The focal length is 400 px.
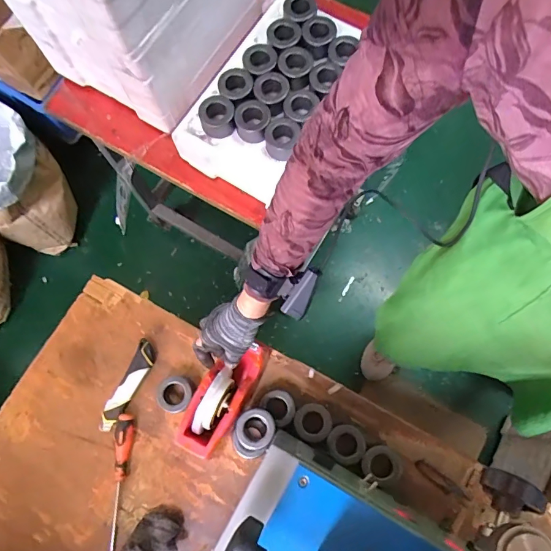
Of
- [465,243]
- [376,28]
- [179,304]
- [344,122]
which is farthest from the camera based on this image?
[179,304]

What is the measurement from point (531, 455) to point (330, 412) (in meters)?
0.738

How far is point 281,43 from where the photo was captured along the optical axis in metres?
0.745

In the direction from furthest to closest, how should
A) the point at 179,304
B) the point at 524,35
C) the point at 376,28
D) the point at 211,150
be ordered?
the point at 179,304 → the point at 211,150 → the point at 376,28 → the point at 524,35

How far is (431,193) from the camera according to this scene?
1464 millimetres

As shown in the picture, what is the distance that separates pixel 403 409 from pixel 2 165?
1.448 meters

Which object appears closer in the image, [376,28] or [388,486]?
[376,28]

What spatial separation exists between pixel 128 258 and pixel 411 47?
52.26 inches

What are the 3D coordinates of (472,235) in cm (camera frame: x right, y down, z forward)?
(23.9, -4.7, 49.1)

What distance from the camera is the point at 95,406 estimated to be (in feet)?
2.265

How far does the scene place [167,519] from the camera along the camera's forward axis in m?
0.618

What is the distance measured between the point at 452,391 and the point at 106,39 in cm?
125.8

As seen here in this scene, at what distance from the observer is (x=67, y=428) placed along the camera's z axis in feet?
2.244

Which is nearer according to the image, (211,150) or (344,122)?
(344,122)

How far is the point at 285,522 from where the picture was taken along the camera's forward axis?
45.9 centimetres

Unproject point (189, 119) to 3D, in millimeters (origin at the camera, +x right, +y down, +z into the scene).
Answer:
(-156, -279, 748)

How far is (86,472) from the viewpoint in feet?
2.173

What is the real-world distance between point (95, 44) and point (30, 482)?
715 millimetres

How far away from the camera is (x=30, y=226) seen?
1.318 meters

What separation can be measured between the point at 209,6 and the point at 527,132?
0.656 meters

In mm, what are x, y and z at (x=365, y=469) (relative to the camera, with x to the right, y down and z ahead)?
(139, 299, 606)

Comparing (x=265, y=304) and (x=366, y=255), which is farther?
(x=366, y=255)

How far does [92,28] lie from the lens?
611mm
